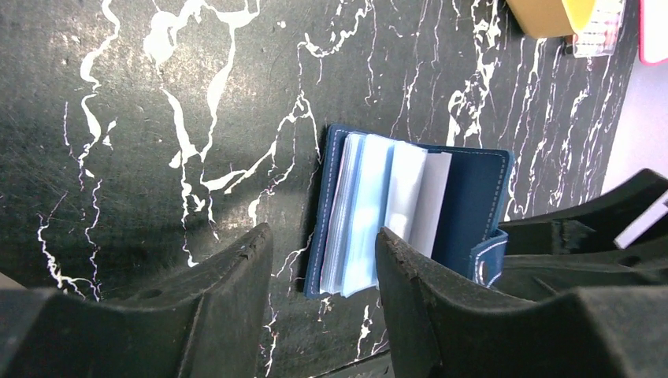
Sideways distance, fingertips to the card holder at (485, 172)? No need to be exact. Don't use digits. right eighty-eight millimetres
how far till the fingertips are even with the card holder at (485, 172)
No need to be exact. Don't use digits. forty-five millimetres
